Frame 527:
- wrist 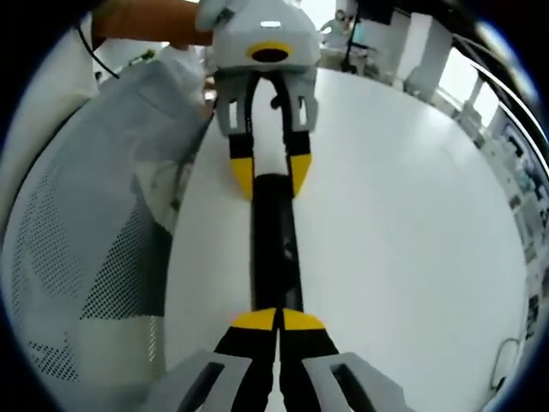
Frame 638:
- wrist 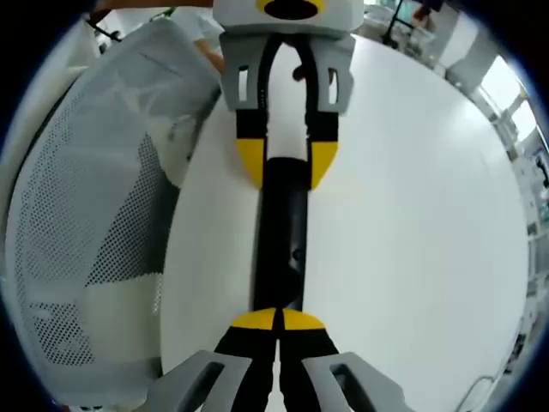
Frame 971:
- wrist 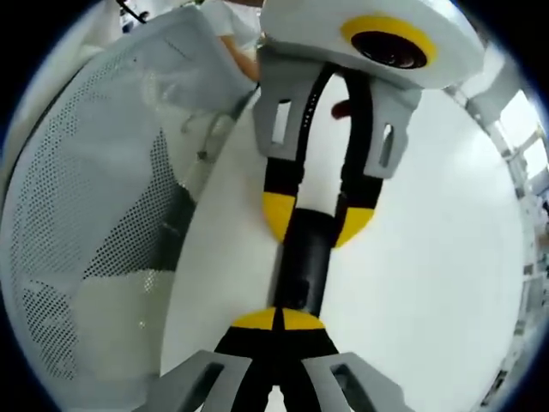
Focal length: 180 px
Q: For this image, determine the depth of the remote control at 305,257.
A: 13.8 cm.
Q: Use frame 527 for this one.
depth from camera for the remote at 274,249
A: 15.0 cm.
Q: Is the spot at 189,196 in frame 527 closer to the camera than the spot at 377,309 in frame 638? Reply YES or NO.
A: NO.
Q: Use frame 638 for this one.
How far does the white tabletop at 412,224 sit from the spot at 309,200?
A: 11.8 cm.
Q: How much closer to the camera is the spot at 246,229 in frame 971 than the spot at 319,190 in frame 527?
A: 4.8 cm.
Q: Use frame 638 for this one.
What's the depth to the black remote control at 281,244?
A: 13.7 cm.
